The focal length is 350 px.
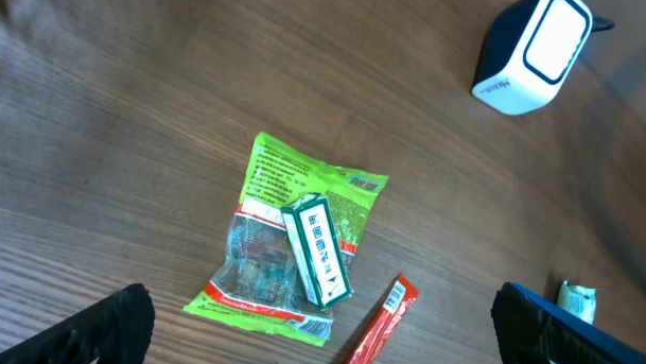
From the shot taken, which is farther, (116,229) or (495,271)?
(495,271)

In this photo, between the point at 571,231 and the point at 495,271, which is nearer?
the point at 495,271

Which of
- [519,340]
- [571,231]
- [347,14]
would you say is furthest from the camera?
[571,231]

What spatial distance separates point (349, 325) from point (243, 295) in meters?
0.134

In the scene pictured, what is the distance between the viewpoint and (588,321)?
48.1cm

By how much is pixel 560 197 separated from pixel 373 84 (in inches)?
13.98

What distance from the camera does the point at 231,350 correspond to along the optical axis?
30.7cm

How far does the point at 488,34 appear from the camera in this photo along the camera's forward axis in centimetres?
44.3

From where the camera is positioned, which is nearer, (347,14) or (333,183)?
(333,183)

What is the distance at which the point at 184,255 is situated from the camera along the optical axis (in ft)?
0.953

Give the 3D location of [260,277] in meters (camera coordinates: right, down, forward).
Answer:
(-0.052, 0.079, 0.286)

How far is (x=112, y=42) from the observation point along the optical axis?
0.882 ft

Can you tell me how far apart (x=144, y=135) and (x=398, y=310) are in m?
0.305

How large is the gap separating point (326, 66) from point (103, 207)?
0.235 meters

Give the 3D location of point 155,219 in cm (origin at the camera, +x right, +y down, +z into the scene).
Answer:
(-13.7, 3.0, 28.2)

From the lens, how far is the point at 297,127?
0.333 m

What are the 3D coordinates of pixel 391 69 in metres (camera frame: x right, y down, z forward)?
(0.076, -0.125, 0.380)

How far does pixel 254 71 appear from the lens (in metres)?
0.316

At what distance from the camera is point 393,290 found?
37.7cm

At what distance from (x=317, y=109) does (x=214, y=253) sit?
0.544ft

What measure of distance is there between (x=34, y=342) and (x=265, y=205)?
0.225m

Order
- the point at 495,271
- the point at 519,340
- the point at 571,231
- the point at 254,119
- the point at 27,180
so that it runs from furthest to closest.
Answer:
the point at 571,231, the point at 495,271, the point at 254,119, the point at 27,180, the point at 519,340

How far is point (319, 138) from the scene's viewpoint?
0.343 meters
